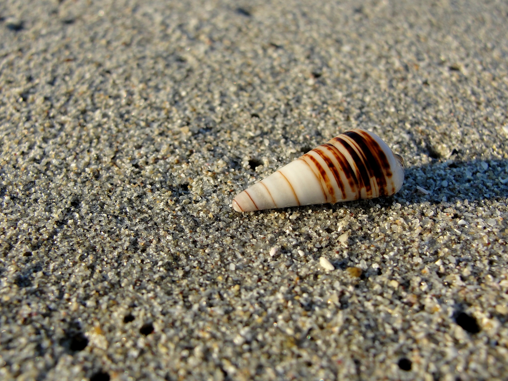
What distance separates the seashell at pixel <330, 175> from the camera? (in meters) About 0.082 meters
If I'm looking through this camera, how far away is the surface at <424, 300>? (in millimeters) About 73 millimeters
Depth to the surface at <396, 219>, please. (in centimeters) About 8.4 centimeters
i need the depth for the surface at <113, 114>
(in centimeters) About 9.9 centimeters
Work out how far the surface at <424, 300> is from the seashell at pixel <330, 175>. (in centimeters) About 2.0 centimeters
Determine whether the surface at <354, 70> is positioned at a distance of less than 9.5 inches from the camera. Yes
